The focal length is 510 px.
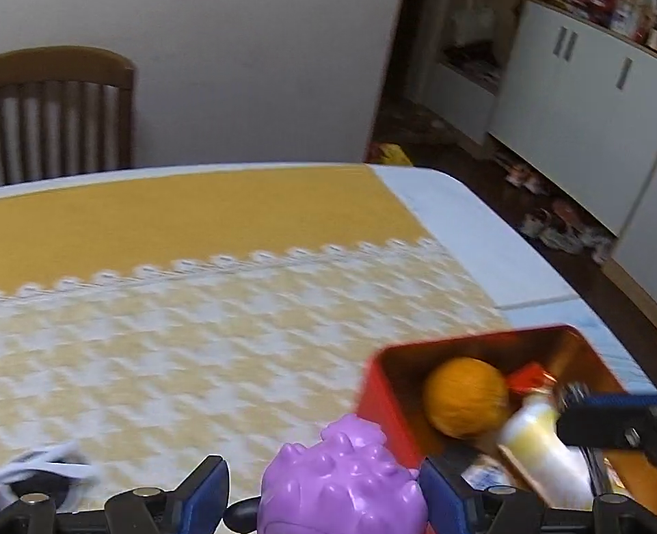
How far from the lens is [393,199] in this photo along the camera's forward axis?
59.4cm

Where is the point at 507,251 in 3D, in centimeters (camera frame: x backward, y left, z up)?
(-56.0, -20.3, 2.2)

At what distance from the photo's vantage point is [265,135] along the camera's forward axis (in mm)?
1339

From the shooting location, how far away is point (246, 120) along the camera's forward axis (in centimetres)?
128.8

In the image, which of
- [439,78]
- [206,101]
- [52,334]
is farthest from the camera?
[439,78]

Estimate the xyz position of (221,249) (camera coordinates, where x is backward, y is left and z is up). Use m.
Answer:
(-0.464, 0.098, 0.017)

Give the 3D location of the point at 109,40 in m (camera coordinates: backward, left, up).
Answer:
(-1.014, 0.490, 0.534)

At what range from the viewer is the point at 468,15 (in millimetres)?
2778

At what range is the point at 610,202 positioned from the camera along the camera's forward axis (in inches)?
78.25

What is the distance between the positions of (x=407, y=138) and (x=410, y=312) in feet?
8.09

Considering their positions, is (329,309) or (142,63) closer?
(329,309)

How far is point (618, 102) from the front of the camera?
6.110ft

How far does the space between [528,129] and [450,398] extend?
2405 millimetres

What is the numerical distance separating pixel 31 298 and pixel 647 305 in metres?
2.16

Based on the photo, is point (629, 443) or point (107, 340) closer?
point (629, 443)

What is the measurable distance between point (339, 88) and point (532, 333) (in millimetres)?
1125

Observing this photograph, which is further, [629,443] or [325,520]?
[629,443]

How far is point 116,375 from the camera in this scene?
333 mm

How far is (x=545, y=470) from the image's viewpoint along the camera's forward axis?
0.914 feet

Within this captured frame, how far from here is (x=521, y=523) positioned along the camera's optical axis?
79mm

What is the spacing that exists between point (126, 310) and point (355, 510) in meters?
0.32

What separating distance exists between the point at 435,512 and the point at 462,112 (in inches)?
116.97

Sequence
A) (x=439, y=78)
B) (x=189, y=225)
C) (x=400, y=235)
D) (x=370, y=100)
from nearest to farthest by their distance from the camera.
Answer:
(x=189, y=225)
(x=400, y=235)
(x=370, y=100)
(x=439, y=78)
